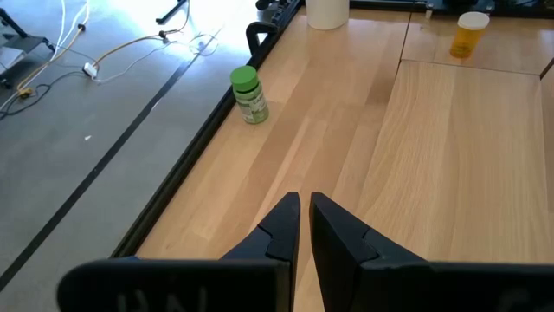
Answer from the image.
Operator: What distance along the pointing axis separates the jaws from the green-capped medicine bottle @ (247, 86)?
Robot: 36.6cm more.
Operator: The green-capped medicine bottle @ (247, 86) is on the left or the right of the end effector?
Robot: Left!
